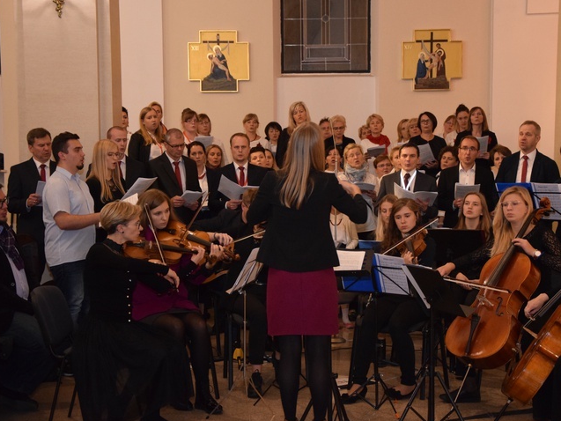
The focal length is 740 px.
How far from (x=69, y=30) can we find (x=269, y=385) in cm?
351

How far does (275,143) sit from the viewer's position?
31.9 ft

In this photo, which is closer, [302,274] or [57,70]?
[302,274]

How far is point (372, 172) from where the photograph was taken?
8.09 metres

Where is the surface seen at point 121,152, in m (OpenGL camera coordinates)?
(-1.33, 0.48, -6.25)

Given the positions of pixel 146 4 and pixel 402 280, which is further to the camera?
pixel 146 4

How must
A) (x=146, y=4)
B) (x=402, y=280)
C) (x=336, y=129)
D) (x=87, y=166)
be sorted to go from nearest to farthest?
(x=402, y=280), (x=87, y=166), (x=336, y=129), (x=146, y=4)

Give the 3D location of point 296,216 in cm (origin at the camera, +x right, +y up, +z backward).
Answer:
(8, -3, -377)

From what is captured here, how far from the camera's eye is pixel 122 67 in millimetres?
11237

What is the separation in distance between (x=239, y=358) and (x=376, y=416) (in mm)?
1368

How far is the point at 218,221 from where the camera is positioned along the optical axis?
6.20 meters

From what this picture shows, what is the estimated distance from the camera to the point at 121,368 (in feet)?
13.8

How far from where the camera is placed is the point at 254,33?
1132 centimetres

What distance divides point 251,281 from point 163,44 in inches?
291

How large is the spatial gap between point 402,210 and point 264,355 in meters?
1.48

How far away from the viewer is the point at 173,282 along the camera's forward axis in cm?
454

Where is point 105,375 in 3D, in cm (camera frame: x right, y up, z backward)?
(-97, -92, -416)

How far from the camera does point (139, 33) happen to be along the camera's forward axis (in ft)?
37.0

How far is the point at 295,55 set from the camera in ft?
38.6

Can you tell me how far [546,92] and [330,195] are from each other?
8174mm

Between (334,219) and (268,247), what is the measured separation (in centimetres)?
244

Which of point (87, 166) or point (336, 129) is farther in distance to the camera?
point (336, 129)

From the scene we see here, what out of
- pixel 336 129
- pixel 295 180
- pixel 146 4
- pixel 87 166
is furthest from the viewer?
pixel 146 4
